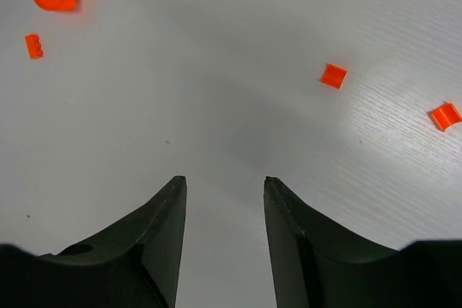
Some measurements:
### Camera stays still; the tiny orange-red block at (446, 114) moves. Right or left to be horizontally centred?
Left

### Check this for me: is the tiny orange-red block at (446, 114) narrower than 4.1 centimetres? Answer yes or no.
Yes

